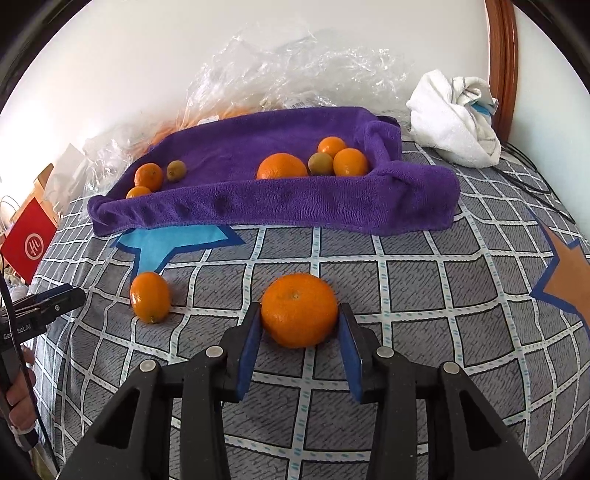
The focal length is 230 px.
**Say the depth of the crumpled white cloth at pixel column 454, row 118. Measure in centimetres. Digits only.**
17.8

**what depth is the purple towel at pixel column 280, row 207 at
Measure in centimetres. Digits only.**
16.5

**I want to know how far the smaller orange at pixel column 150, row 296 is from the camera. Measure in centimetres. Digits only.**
12.2

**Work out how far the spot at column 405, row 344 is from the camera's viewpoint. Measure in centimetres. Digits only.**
10.5

